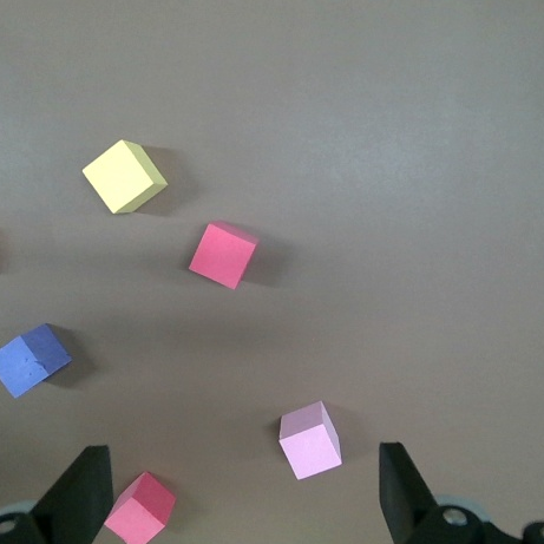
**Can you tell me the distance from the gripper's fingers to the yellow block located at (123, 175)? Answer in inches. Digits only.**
16.5

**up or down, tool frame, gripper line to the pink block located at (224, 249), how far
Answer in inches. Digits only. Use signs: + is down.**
-2.2

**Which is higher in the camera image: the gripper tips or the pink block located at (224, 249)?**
The pink block located at (224, 249)

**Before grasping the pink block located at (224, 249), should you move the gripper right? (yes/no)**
No

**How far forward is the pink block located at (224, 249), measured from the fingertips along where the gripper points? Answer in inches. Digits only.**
14.5

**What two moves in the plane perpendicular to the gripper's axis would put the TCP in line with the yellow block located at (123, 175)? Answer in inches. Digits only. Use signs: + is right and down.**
-6.2, -5.5

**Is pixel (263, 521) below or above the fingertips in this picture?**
Below

